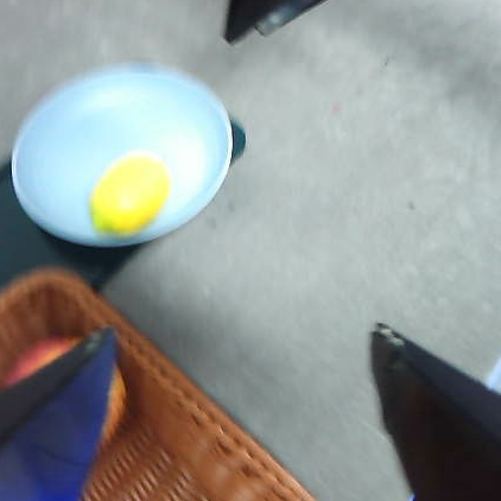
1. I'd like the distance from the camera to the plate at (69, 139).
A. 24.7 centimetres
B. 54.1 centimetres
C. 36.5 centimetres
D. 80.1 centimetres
B.
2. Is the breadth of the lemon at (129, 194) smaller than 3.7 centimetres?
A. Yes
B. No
B.
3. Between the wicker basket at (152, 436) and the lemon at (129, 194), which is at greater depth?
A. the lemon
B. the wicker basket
A.
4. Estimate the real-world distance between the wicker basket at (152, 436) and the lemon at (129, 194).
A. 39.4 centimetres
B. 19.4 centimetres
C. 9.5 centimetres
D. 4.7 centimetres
B.
